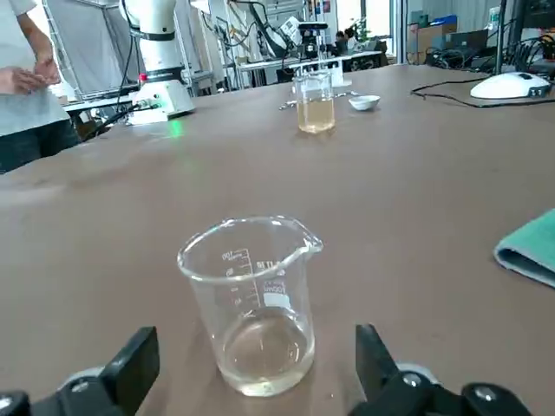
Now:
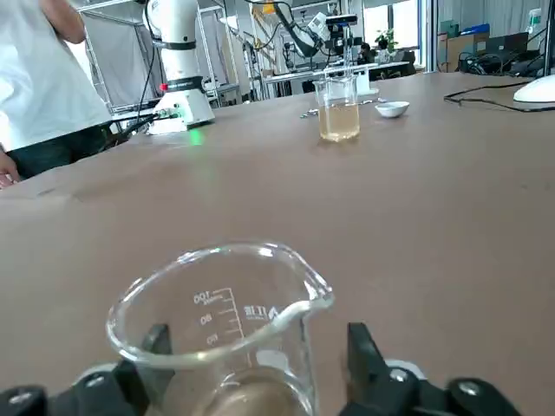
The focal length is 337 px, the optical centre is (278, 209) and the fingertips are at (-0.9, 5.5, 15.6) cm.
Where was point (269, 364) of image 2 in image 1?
[274, 304]
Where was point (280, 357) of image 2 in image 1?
[283, 298]
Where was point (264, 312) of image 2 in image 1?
[271, 265]
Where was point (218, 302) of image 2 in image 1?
[239, 259]
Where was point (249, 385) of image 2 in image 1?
[261, 319]
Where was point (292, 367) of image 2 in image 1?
[292, 304]
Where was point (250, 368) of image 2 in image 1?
[260, 308]
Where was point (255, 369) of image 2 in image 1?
[264, 309]
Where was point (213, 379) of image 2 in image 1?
[237, 311]
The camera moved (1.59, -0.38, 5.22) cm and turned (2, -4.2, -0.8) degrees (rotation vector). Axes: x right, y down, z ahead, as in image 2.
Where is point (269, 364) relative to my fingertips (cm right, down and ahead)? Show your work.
In image 1: (274, 304)
Lens distortion: small
Corrected for the turn = (274, 304) rotated by (-2, 4.2, 0.8) degrees = (297, 317)
Disparity in y = 317 − 364 = -47 px
Pixels from centre = 317 − 209 = 108 px
Depth = (focal length × move down − pixels from centre × move ahead) ÷ disparity = (337 × (-0.38) − 108 × 5.22) ÷ (-47) = (-128.06 − 563.76) ÷ (-47) = -691.82 ÷ (-47) = 14.7 cm
Right of the camera = (x − centre x) × depth ÷ focal length = (269 − 278) × 14.7 ÷ 337 = -0.4 cm
Down from the camera = (y − centre y) × depth ÷ focal length = (364 − 209) × 14.7 ÷ 337 = 6.8 cm
Offset = (right, down, depth) − fingertips = (-0.4, 6.8, 14.7) − (-0.9, 5.5, 15.6) = (0.5, 1.3, -0.9) cm
Between the fingers? maybe
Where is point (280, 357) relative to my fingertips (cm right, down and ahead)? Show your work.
In image 1: (283, 298)
Lens distortion: small
Corrected for the turn = (283, 298) rotated by (-2, 4.2, 0.8) degrees = (307, 311)
Disparity in y = 311 − 357 = -46 px
Pixels from centre = 311 − 209 = 102 px
Depth = (focal length × move down − pixels from centre × move ahead) ÷ disparity = (337 × (-0.38) − 102 × 5.22) ÷ (-46) = (-128.06 − 532.44) ÷ (-46) = -660.5 ÷ (-46) = 14.4 cm
Right of the camera = (x − centre x) × depth ÷ focal length = (280 − 278) × 14.4 ÷ 337 = 0.1 cm
Down from the camera = (y − centre y) × depth ÷ focal length = (357 − 209) × 14.4 ÷ 337 = 6.3 cm
Offset = (right, down, depth) − fingertips = (0.1, 6.3, 14.4) − (-0.9, 5.5, 15.6) = (1.0, 0.8, -1.2) cm
Between the fingers? yes
